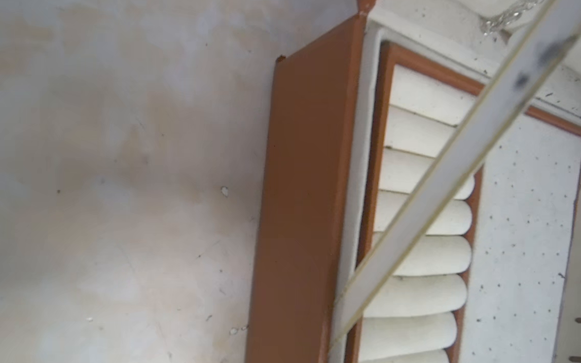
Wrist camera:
What distance is the point at (x=346, y=324) from the camera at (cm)? Round it.
Answer:
About 11 cm.
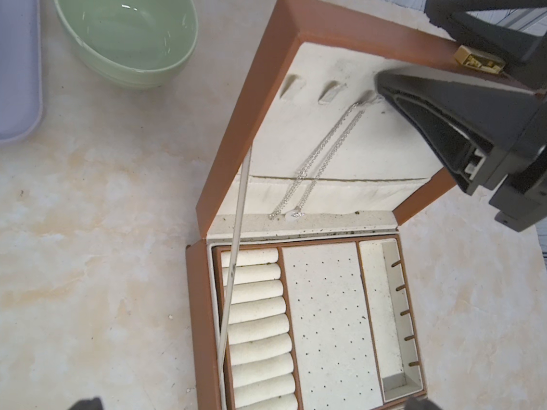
What distance is the jewelry box near (x=246, y=120) from the camera at (cm)? Round it.
Answer:
About 17 cm.
